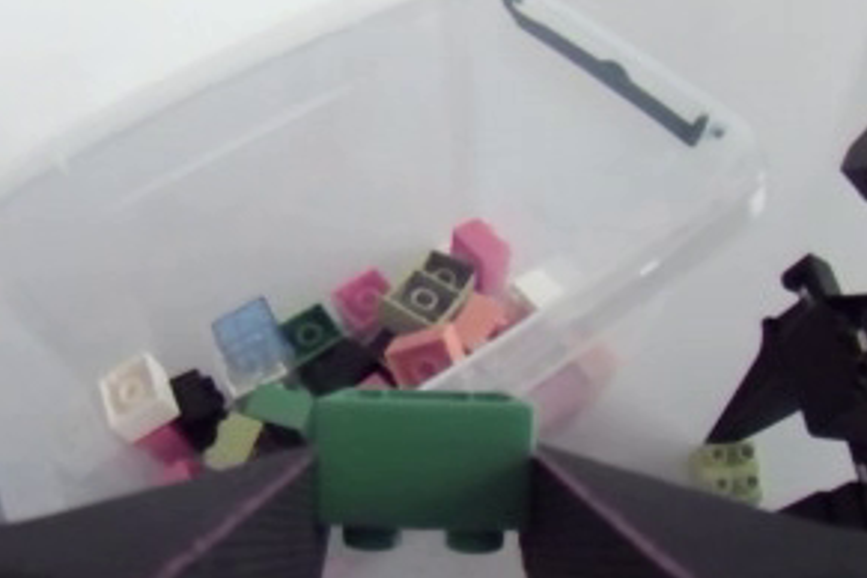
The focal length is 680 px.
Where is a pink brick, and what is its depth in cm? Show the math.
Pixel: (481, 242)
Endpoints: (461, 223), (505, 284)
Apparent size = sqrt((505 - 461)^2 + (284 - 223)^2) = 75 px
True size: about 4.2 cm
Depth = focal length * true size / apparent size = 680 * 4.2 / 75 = 38.1 cm
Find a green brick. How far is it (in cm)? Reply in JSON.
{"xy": [421, 448], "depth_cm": 9.2}
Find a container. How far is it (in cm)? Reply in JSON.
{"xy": [427, 111], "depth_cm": 34.0}
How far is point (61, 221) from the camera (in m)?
0.26
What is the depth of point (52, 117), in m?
0.49
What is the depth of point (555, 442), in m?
0.34
